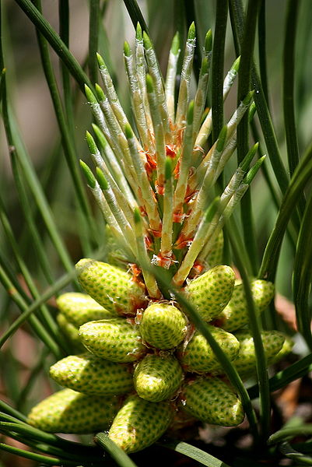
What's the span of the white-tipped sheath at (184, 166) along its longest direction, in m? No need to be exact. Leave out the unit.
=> 0.02
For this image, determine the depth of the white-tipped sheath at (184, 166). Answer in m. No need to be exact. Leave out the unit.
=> 0.15
